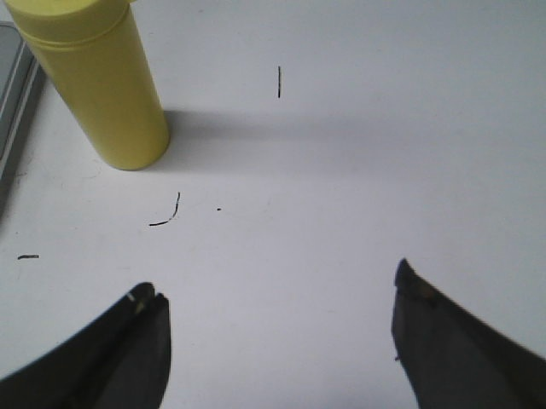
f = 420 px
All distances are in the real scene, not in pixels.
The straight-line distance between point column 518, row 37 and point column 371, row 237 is 28.2 cm.
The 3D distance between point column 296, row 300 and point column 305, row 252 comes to 3.8 cm.
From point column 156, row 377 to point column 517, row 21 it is 50.2 cm.
